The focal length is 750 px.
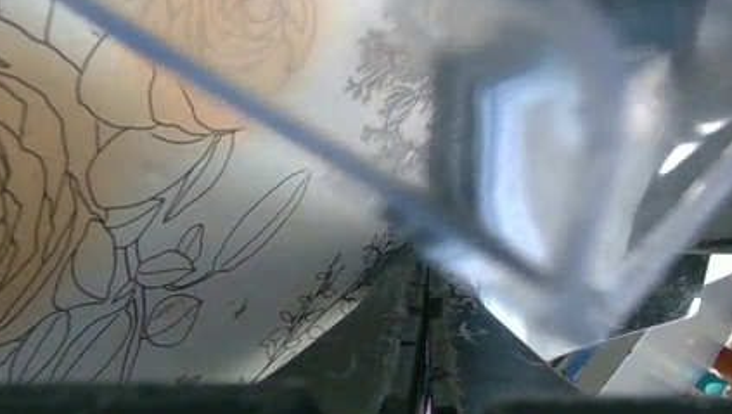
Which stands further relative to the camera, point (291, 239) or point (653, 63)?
point (653, 63)

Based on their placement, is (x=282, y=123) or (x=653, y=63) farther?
(x=653, y=63)

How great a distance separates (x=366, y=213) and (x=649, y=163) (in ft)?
0.285

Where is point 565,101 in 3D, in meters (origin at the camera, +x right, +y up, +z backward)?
(0.043, 0.023, -0.156)

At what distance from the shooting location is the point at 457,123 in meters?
0.138

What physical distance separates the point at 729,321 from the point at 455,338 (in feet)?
2.360

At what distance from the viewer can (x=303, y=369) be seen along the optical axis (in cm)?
8.7

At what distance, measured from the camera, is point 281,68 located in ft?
0.329

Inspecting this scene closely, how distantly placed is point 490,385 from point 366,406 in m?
0.015

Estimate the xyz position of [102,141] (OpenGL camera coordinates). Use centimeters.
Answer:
(-2.9, 0.7, -8.5)

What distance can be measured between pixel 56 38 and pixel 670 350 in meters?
0.493

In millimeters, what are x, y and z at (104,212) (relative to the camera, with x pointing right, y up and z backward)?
(-30, 0, -90)

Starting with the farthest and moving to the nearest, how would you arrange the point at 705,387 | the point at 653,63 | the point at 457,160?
the point at 705,387
the point at 653,63
the point at 457,160

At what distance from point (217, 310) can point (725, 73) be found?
143 millimetres

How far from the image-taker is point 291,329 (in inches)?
5.21

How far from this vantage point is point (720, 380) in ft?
2.591

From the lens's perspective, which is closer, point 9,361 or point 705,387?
point 9,361

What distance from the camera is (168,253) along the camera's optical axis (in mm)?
101

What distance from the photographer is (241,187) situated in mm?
106

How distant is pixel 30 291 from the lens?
0.289ft

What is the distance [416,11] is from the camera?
0.116m

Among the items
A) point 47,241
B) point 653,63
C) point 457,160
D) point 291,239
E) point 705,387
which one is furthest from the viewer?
point 705,387
